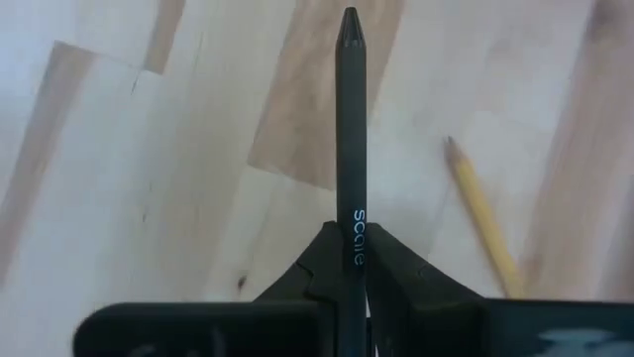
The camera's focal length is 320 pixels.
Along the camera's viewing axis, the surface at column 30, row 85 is 12.8 centimeters out.
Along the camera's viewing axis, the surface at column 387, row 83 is 14.3 centimeters out.
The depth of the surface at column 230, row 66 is 13.6 centimeters.
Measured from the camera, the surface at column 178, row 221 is 13.4 centimeters away.
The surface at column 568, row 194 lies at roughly 15.2 centimeters from the camera.
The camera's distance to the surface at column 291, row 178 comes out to 13.9 centimeters.
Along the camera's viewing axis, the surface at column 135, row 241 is 13.2 centimeters out.
